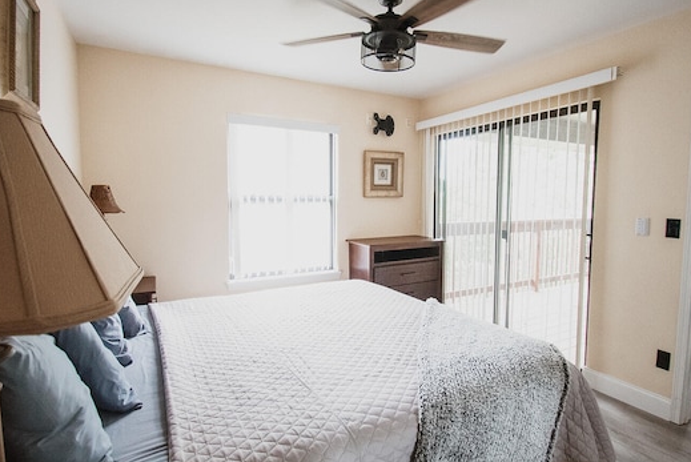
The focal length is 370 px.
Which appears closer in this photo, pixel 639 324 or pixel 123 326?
pixel 123 326

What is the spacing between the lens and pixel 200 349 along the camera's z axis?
173 centimetres

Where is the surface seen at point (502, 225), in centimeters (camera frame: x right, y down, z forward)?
(143, -5, 329)

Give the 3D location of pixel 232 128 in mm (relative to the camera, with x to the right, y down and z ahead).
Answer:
(-1011, -926, 3387)

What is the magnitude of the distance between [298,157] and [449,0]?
235 cm

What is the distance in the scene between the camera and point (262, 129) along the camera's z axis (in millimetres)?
3527

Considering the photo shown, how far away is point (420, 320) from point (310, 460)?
44.5 inches

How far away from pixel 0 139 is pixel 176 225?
2.89 m

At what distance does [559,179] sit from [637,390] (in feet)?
5.09

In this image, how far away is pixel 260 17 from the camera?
235cm

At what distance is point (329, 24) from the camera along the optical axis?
242 cm

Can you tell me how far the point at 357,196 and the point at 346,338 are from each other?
2370mm

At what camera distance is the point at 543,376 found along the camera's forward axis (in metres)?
1.48

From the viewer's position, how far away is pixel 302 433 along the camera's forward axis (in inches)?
43.2

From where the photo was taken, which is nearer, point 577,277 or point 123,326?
point 123,326

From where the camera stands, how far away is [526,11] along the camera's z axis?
219 centimetres

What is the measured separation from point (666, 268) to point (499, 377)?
5.56ft

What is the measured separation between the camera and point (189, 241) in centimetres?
326

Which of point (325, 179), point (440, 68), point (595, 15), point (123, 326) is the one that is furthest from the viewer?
point (325, 179)

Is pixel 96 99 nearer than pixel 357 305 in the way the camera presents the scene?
No

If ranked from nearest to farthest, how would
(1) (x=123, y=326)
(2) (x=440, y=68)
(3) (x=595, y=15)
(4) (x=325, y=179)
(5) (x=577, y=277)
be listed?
(1) (x=123, y=326) → (3) (x=595, y=15) → (5) (x=577, y=277) → (2) (x=440, y=68) → (4) (x=325, y=179)

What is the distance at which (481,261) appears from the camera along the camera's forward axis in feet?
11.6

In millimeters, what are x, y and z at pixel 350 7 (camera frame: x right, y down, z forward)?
(26, -975, 1603)
